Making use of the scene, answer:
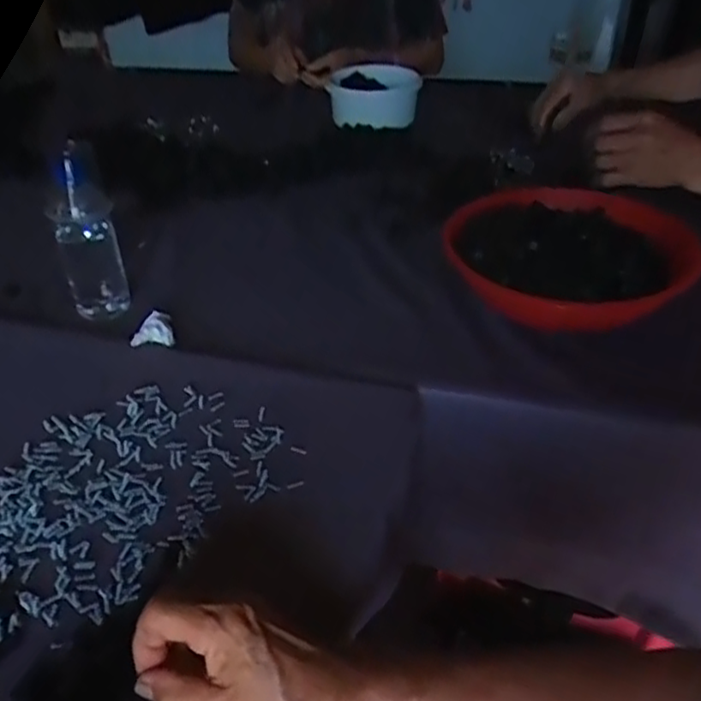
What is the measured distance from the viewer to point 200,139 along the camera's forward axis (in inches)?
45.79

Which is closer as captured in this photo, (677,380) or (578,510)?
(578,510)

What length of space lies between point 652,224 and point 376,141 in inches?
20.91

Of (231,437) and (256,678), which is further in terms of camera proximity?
(231,437)

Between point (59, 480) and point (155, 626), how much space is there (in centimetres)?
22.1

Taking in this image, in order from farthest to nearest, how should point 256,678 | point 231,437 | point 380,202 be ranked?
point 380,202
point 231,437
point 256,678

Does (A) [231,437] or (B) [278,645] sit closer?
(B) [278,645]

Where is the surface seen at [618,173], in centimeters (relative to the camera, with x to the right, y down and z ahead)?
(27.0, -17.9, 68.8)

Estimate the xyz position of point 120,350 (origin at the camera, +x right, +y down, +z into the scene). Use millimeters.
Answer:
(-226, 0, 668)

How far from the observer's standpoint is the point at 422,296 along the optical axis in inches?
31.09

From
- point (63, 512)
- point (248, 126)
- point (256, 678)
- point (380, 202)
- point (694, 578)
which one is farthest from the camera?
point (248, 126)

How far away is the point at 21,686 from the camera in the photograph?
406 millimetres

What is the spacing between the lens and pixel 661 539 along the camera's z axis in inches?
25.91

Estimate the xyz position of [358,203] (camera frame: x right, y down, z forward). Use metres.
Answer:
(0.012, -0.216, 1.002)

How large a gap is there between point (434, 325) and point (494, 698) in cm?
44.9

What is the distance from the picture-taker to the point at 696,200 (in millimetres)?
705

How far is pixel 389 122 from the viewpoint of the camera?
3.711ft

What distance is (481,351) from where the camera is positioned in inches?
27.48

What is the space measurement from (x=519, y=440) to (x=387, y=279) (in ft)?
0.828

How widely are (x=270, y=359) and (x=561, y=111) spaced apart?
1.826 ft

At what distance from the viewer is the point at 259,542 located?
49.4 cm

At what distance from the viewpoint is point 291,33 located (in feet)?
4.699

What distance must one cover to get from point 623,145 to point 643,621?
19.19 inches
